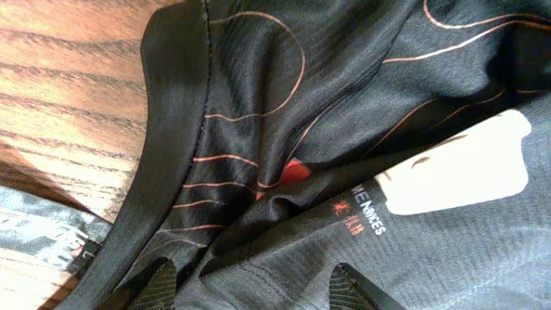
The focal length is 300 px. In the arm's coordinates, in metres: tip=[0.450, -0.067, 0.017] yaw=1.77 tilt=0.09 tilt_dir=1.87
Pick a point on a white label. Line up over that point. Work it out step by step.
White label: at (459, 172)
Going straight down, the gripper lands at: (251, 265)
Offset right in the image ≈ 0.063 m
Offset up in the image ≈ 0.031 m
Image right, in the arm's axes = (cos(yaw), sin(yaw)) = (cos(1.77), sin(1.77)) = (-0.198, 0.980)
Image up, in the arm's axes = (-sin(yaw), cos(yaw)) = (-0.980, -0.198)
Move = offset right × image right + offset up × image up = 0.063 × (-0.198, 0.980) + 0.031 × (-0.980, -0.198) = (-0.043, 0.056) m
New position = tip + move = (0.450, -0.067) + (-0.043, 0.056) = (0.407, -0.011) m
Distance to move = √((-0.043)² + 0.056²) = 0.071 m
Lined up to begin with (within 0.02 m)? 0.071 ≥ 0.02, so no
